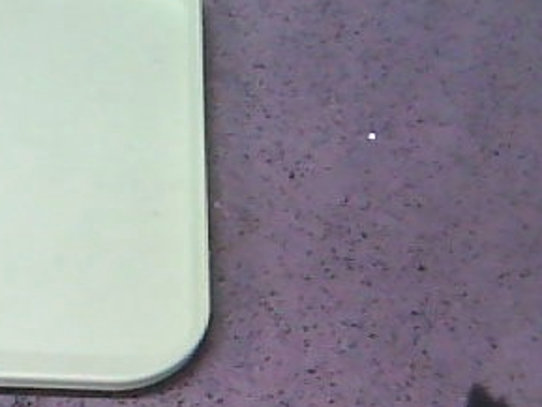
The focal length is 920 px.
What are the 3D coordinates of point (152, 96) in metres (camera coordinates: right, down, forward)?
(-0.055, -0.050, 0.427)

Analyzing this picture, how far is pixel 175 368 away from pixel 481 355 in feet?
0.381

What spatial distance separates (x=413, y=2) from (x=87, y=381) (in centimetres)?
30.4

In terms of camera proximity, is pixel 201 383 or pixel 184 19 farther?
pixel 184 19

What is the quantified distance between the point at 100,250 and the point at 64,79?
107 mm

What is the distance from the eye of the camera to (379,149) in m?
0.427

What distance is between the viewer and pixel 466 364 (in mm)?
348

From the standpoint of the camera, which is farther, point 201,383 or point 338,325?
point 338,325

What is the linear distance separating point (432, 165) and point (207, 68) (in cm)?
11.7

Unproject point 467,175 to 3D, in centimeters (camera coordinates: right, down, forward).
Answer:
(8.7, -1.2, 42.3)

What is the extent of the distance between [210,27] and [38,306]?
20.0 centimetres

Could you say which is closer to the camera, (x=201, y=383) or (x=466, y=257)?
(x=201, y=383)

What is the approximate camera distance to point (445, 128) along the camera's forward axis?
1.456ft

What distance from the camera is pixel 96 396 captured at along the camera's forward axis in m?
0.312

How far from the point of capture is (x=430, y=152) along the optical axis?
43.0cm

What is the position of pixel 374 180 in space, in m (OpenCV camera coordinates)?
(0.045, -0.010, 0.411)

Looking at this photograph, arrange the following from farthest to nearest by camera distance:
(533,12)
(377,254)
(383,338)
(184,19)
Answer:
1. (533,12)
2. (184,19)
3. (377,254)
4. (383,338)

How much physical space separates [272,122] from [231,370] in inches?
5.50

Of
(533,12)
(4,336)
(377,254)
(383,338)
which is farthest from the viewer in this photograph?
(533,12)

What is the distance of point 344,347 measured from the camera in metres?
0.344

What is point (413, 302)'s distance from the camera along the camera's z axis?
0.365 meters

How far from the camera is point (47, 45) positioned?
1.449 feet

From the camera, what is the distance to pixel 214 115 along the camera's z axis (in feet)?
1.402
